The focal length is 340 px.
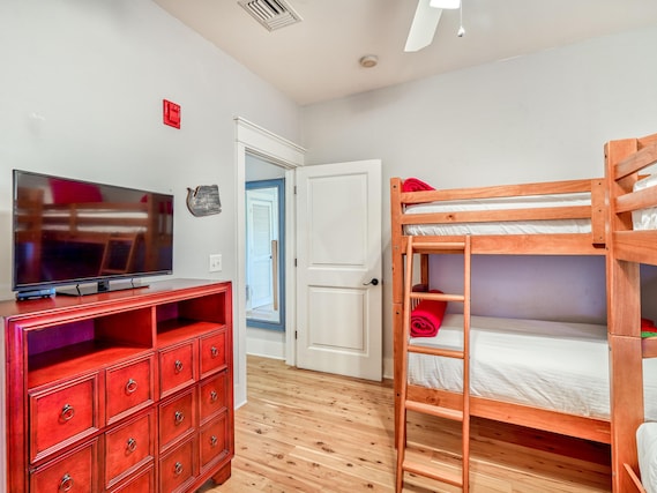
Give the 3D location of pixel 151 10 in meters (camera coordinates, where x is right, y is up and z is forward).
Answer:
(-1.05, 1.40, 1.97)

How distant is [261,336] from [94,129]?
2.75m

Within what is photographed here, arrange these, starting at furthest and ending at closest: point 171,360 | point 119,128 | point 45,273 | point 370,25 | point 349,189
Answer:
point 349,189 > point 370,25 > point 119,128 > point 171,360 > point 45,273

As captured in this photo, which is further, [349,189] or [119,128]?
[349,189]

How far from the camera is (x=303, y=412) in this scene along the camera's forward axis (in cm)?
256

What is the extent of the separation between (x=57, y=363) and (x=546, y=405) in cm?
223

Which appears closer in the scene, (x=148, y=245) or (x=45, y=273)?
(x=45, y=273)

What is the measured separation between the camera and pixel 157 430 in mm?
1430

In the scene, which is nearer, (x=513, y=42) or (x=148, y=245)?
(x=148, y=245)

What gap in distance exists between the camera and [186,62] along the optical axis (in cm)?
222

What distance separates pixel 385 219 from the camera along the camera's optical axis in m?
3.23

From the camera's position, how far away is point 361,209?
321 cm

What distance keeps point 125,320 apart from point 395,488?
1585mm

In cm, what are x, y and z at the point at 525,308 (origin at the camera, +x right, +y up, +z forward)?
(159, -50, 282)

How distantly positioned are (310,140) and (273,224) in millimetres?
1351

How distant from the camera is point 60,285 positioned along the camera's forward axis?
4.20ft

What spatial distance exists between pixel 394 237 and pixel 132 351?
5.14 feet

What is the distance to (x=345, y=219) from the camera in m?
3.27

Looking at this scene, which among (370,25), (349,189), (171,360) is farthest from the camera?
(349,189)

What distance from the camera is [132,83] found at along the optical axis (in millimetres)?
1860

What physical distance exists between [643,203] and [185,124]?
239 centimetres

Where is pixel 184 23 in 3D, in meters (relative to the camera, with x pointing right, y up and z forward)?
(-0.95, 1.46, 2.19)

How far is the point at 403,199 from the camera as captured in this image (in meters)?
2.19
